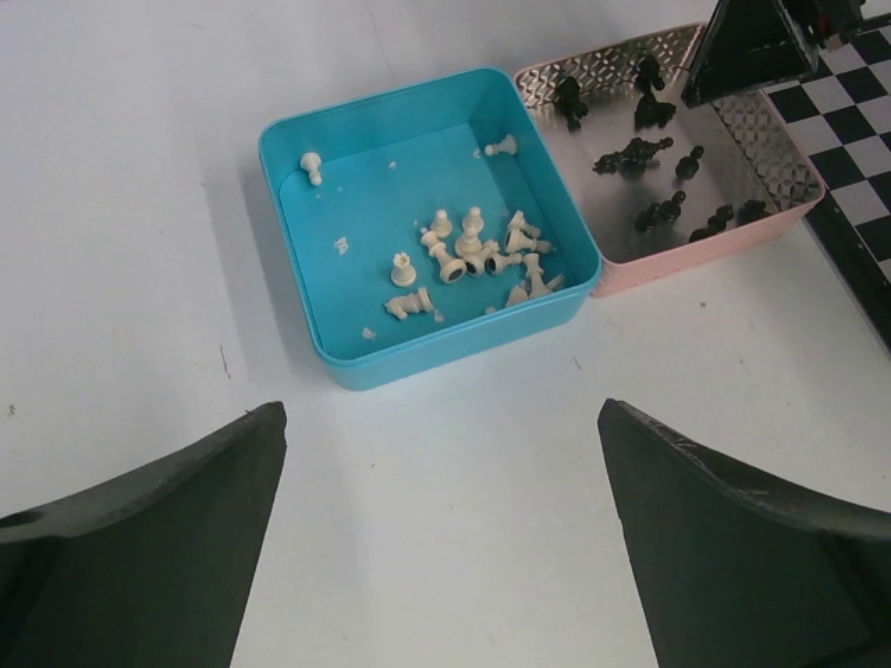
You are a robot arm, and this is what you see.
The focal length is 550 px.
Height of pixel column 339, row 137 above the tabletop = 2.5 centimetres
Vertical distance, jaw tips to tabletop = 20.8 centimetres
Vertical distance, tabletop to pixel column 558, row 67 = 3.9 centimetres
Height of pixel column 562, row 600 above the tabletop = 0.0 centimetres
